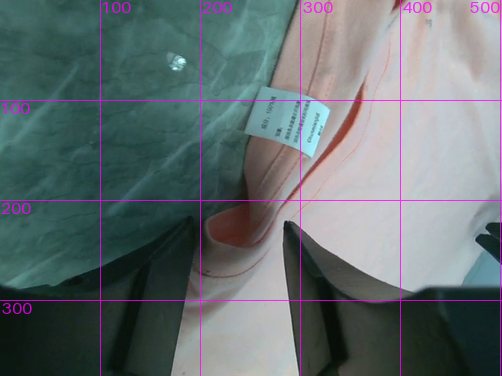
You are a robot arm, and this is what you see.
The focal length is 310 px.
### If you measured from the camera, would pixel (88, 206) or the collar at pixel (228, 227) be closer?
It's pixel (88, 206).

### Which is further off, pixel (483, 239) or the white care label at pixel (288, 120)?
I'd go with pixel (483, 239).

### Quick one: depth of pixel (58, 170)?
I'd estimate 108 mm.

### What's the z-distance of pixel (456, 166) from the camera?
324 mm.

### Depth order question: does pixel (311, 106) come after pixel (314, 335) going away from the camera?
yes

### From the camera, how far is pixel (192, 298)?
154 mm, roughly.

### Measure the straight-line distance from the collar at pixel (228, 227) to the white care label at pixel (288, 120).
It comes to 59 mm.

